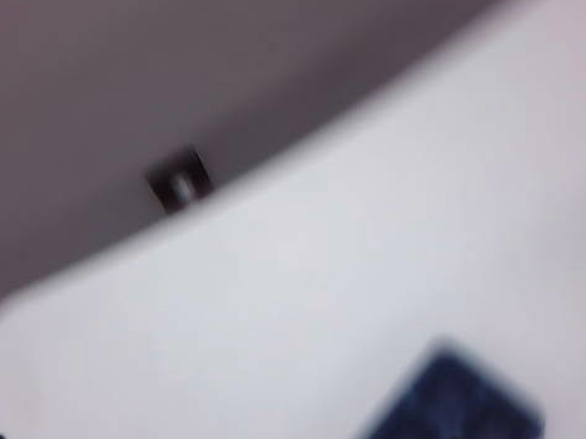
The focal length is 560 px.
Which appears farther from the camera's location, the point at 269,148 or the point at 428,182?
the point at 269,148

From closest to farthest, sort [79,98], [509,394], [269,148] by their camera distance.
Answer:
[509,394] < [79,98] < [269,148]

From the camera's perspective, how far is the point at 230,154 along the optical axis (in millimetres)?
882

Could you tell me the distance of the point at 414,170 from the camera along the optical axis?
408mm

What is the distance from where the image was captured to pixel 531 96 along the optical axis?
42.1 centimetres

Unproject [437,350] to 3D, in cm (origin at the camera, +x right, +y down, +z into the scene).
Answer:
(8.4, 7.6, 33.2)

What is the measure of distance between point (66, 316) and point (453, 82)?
1.104 ft

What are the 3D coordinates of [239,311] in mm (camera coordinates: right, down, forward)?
(-35, 60, 368)

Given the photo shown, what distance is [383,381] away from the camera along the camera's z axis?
327mm

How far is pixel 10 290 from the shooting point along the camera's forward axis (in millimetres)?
855

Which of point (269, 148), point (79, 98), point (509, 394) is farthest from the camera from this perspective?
point (269, 148)

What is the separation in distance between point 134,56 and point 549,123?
48.4cm

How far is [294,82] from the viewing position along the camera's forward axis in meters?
0.85

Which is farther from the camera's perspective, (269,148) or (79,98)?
(269,148)

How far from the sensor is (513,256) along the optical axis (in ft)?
1.18

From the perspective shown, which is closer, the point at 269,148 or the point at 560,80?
the point at 560,80

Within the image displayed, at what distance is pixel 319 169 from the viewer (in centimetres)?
42.6

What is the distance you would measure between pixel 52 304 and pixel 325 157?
0.746 ft

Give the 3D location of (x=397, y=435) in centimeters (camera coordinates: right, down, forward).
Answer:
(5.7, 11.8, 30.8)

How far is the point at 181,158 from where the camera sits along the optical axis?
836 millimetres

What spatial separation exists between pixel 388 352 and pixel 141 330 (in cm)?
16.2

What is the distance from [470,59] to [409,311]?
221 millimetres

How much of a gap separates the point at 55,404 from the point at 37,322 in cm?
6.8
